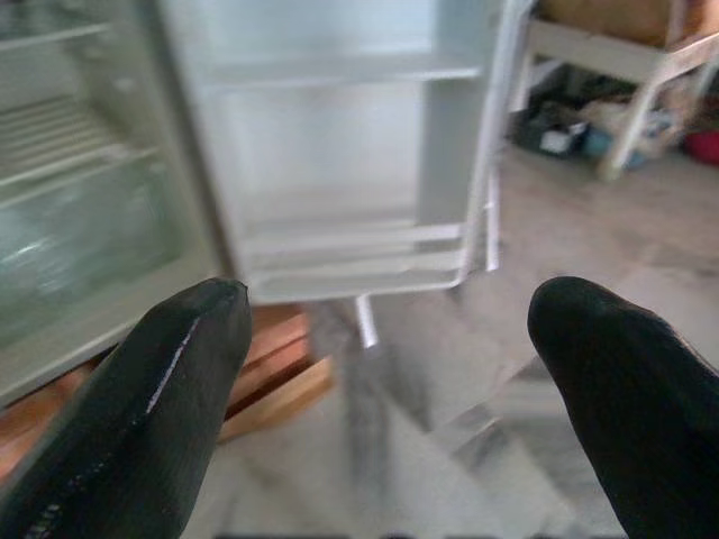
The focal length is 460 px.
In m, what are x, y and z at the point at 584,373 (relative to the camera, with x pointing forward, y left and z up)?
(0.081, -0.040, -0.019)

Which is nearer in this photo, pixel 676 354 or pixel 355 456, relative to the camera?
pixel 676 354

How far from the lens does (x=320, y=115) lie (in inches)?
24.17

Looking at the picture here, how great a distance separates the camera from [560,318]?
0.092 m

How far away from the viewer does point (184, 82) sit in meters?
0.481

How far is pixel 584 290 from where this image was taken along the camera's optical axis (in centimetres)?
9.4

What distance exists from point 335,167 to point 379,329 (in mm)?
482

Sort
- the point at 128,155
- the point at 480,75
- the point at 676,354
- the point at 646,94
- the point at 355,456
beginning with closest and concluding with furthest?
the point at 676,354, the point at 480,75, the point at 128,155, the point at 355,456, the point at 646,94

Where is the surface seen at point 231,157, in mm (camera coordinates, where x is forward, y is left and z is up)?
(595, 169, 144)

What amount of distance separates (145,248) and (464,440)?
0.689 m

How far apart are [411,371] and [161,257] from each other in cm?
54.7

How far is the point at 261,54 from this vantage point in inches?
21.12

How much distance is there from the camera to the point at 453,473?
82.5 cm

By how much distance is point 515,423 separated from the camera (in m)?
0.886

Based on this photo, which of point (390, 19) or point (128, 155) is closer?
point (390, 19)

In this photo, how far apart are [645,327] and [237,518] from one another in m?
0.867

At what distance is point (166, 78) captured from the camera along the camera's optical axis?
0.562 meters

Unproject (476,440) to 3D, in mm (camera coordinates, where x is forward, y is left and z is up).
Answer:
(866, -218, -328)

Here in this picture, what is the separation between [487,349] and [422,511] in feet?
1.212

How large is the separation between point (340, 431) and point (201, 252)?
16.82 inches

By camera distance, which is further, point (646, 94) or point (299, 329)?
point (646, 94)

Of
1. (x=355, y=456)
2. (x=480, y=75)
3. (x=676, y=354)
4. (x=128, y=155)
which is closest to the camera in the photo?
(x=676, y=354)

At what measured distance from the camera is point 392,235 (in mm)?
683
